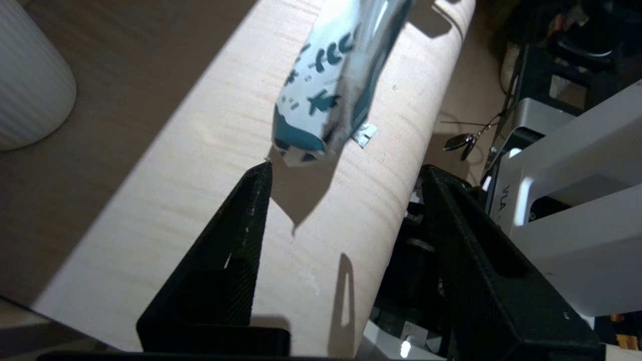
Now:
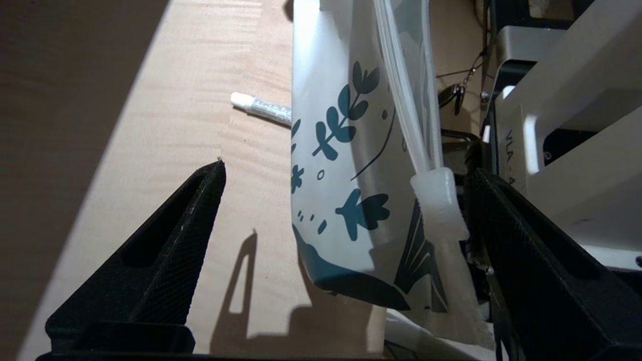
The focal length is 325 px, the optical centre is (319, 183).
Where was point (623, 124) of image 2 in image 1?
[598, 202]
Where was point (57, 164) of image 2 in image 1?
[140, 101]
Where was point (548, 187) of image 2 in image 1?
[530, 239]
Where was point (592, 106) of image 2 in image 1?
[579, 184]
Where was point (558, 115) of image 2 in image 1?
[550, 184]
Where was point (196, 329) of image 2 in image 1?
hidden
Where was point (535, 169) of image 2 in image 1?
[520, 223]
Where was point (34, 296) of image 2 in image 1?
[99, 202]
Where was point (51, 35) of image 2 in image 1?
out of view
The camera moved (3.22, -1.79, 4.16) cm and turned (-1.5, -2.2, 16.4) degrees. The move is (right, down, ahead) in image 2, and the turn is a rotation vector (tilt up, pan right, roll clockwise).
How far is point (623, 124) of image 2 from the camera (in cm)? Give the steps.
Same point in image 1: (598, 202)
Lens distortion: small
Without the rotation = (598, 202) rotated by (1.5, 2.2, -16.4) degrees = (613, 110)
Shift in y = 110 - 124 = -14 px
Pixels from centre = 110 - 183 = -73 px
Depth = (focal length × move down - pixels from centre × move ahead) / shift = (325 × (-1.79) - (-73) × 4.16) / (-14) = (-581.75 - (-303.68)) / (-14) = -278.07 / (-14) = 19.9 cm
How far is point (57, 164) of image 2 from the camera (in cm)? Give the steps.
Same point in image 1: (140, 101)
Lens distortion: small
Without the rotation = (140, 101) rotated by (1.5, 2.2, -16.4) degrees = (138, 145)
Shift in x = 138 - 57 = 81 px
Pixels from centre = 138 - 319 = -181 px
Depth = (focal length × move right - pixels from centre × move ahead) / shift = (325 × 3.22 - (-181) × 4.16) / 81 = (1046.5 - (-752.96)) / 81 = 1799.46 / 81 = 22.2 cm
